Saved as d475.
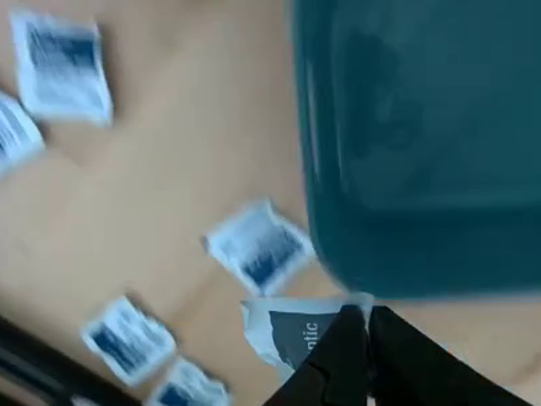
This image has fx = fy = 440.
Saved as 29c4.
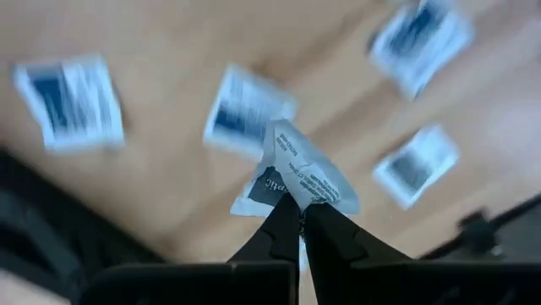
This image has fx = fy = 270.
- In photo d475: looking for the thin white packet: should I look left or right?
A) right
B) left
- B) left
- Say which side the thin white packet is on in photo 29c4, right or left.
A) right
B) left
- A) right
